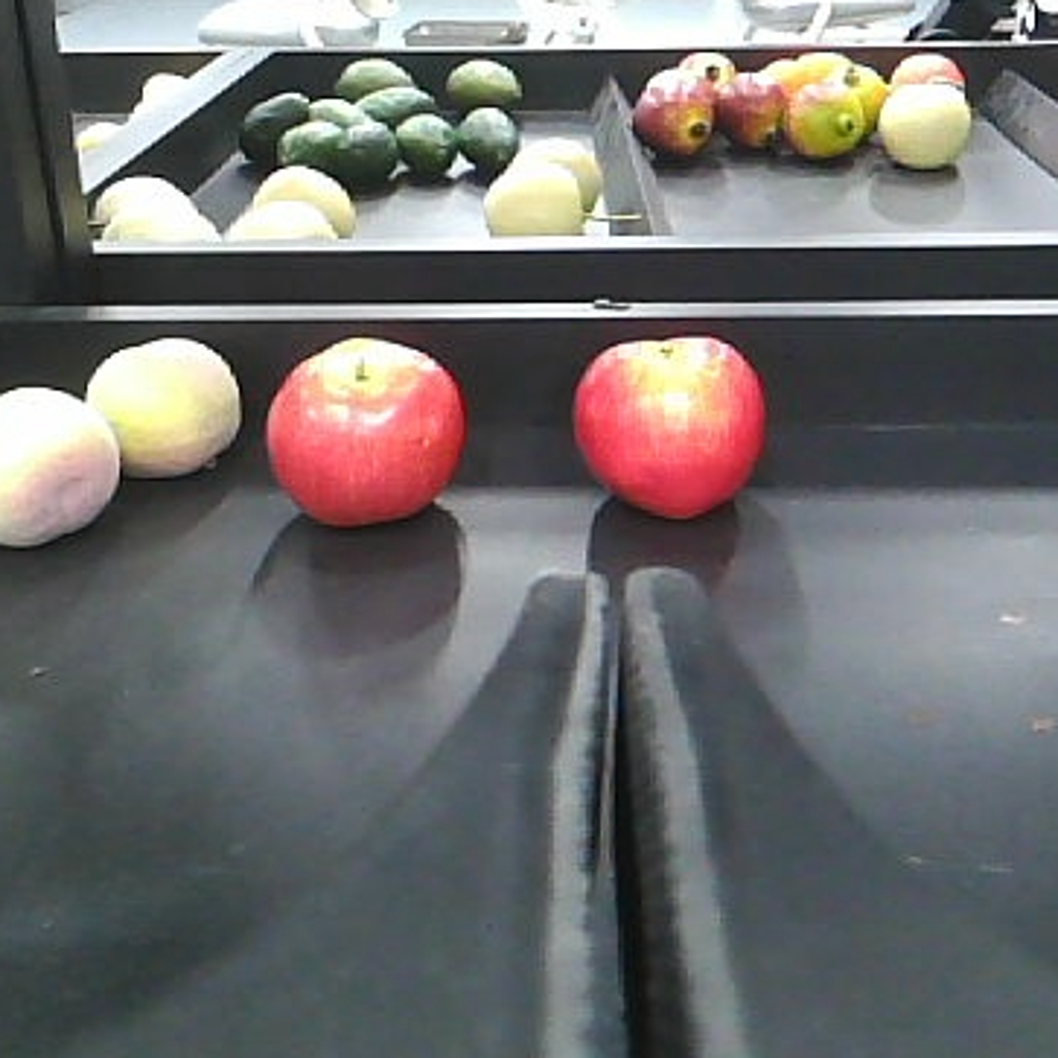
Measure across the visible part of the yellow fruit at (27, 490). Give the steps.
True span: about 7.6 cm
Edge pixels: (27, 389), (27, 546)
Apparent span = 546 - 389 = 157 px
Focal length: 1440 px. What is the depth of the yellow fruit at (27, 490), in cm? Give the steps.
Depth = focal length * true span / apparent span = 1440 * 7.6 / 157 = 69.7 cm
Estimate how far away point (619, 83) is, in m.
1.587
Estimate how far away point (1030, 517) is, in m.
0.736
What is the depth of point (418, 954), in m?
0.066
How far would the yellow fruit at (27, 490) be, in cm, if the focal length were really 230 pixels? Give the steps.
Depth = focal length * true span / apparent span = 230 * 7.6 / 157 = 11.1 cm
